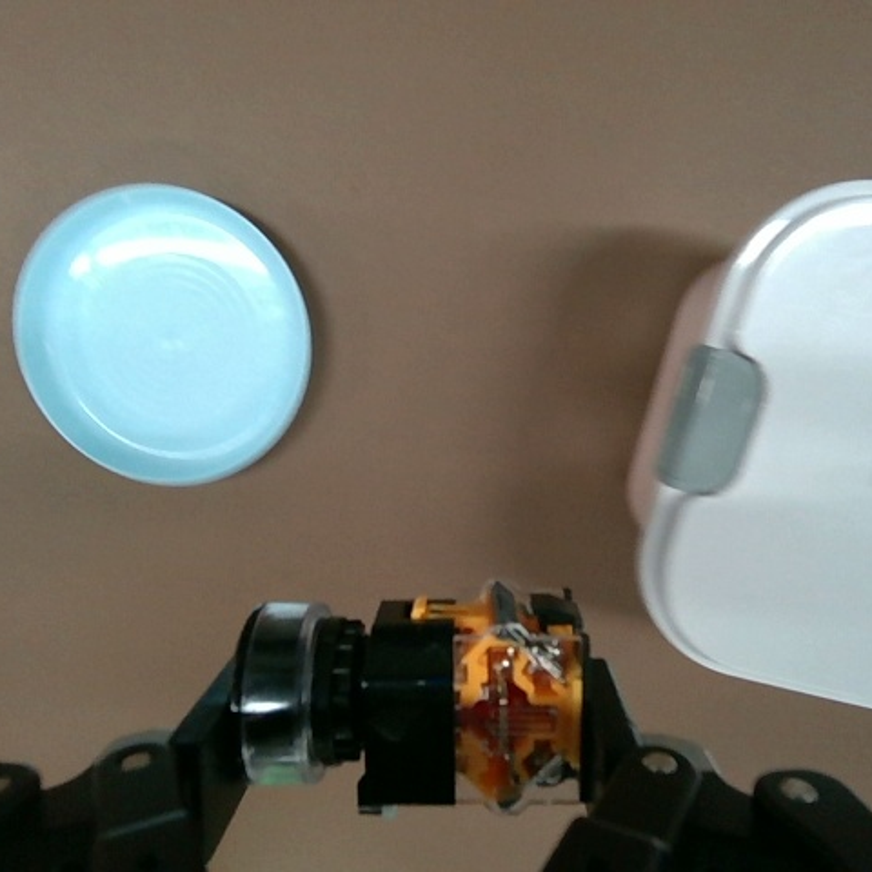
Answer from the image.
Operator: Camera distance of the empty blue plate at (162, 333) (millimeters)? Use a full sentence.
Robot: The camera sees the empty blue plate at (162, 333) at a depth of 447 millimetres.
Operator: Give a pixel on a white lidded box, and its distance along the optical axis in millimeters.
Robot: (856, 456), 316 millimetres
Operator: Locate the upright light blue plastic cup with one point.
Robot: I can't spot any upright light blue plastic cup.
